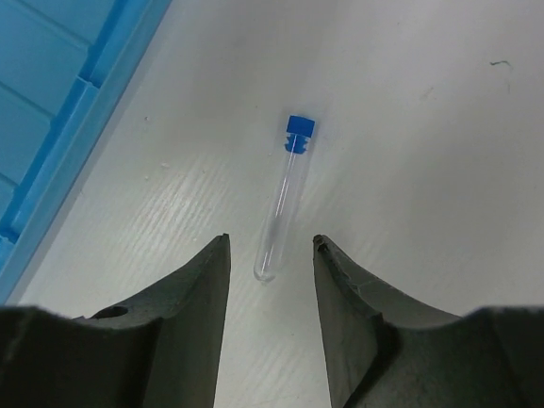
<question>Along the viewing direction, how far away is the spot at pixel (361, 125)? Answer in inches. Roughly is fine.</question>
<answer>7in.</answer>
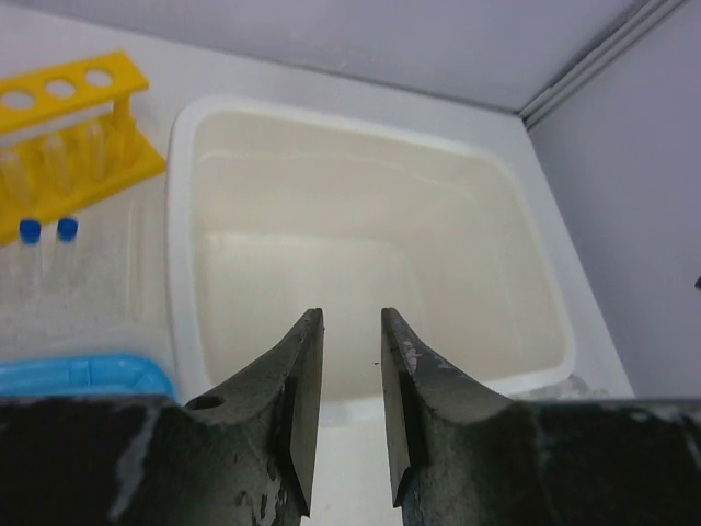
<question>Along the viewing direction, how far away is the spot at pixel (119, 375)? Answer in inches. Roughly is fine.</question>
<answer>14in.</answer>
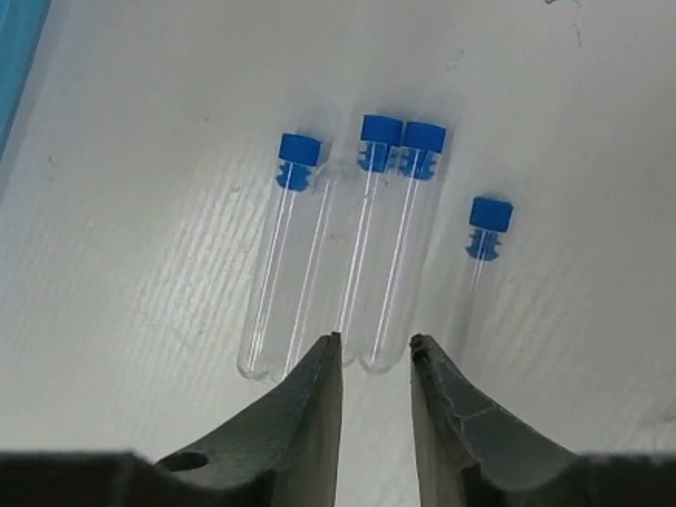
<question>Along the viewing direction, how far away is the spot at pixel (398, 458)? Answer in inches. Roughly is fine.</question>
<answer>8in.</answer>
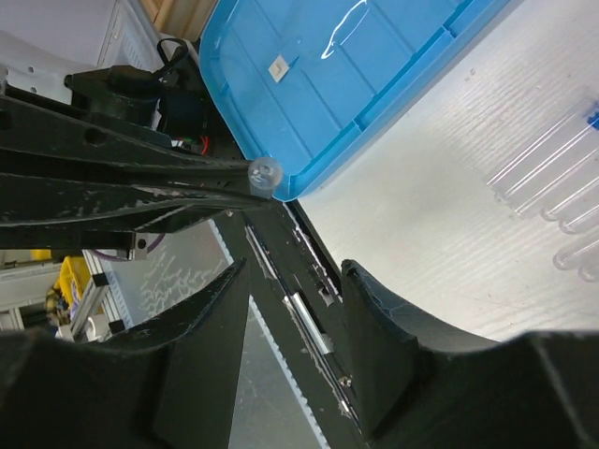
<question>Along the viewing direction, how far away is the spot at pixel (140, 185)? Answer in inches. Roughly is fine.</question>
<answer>6in.</answer>
